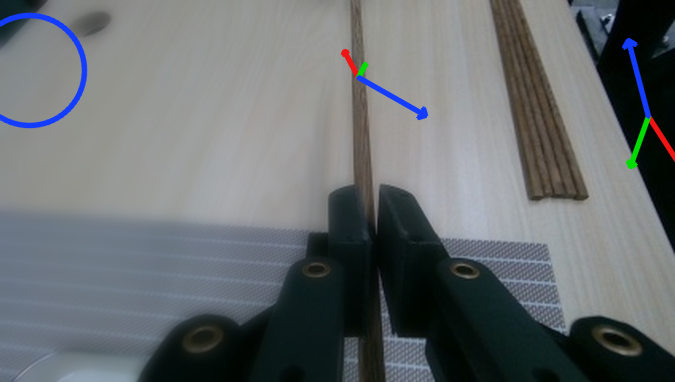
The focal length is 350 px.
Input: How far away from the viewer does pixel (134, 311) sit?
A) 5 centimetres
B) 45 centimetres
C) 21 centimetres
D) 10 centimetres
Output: C)
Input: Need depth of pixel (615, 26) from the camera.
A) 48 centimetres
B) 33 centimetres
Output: A)
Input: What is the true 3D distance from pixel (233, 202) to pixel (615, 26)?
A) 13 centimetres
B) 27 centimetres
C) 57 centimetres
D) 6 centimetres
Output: C)
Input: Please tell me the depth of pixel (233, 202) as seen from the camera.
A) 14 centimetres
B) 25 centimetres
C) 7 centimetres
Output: B)
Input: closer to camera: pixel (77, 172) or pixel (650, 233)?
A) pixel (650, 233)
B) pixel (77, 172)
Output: A)
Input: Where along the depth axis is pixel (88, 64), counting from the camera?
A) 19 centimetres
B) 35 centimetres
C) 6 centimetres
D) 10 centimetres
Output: B)
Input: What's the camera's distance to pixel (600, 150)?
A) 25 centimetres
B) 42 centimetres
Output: A)
